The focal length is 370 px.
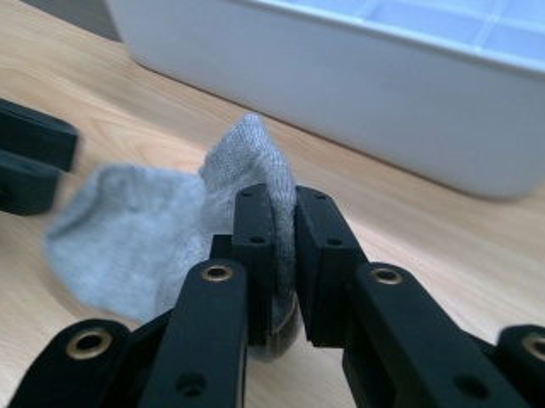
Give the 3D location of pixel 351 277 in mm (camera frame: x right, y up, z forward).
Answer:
(15, -14, 73)

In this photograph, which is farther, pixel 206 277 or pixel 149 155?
pixel 149 155

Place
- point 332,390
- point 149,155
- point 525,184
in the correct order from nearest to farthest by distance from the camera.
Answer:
1. point 332,390
2. point 525,184
3. point 149,155

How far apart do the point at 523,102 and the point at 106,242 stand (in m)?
0.185

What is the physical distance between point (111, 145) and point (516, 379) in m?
0.230

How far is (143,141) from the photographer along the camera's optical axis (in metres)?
0.229

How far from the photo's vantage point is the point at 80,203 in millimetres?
171

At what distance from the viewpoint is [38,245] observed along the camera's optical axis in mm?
183

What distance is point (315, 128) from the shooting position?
8.71 inches

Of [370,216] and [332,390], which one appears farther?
[370,216]

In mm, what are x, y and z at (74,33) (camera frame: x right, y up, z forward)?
(-176, 152, 316)

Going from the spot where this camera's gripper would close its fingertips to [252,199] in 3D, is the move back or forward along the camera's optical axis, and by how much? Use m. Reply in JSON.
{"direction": "back", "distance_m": 0.021}

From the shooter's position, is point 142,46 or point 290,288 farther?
point 142,46

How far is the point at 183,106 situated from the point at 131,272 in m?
0.130

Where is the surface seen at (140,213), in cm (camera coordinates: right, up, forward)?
(-6.5, -0.5, 17.8)

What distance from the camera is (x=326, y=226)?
0.267 feet

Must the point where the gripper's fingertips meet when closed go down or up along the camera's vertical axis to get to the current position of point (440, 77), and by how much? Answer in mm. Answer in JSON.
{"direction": "up", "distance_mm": 59}

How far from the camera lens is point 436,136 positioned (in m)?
0.180

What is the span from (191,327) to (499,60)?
0.473 ft

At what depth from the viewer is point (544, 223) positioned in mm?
189

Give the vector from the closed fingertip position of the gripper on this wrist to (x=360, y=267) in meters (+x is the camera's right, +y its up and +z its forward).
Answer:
(0.015, -0.006, -0.041)

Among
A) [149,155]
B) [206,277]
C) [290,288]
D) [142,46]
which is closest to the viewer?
[206,277]

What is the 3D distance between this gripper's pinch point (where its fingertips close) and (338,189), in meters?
0.097

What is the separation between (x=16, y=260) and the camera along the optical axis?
7.00 inches

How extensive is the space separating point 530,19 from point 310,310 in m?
0.275

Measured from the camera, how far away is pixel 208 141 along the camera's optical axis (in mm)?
228

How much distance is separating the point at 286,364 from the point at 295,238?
7.9cm
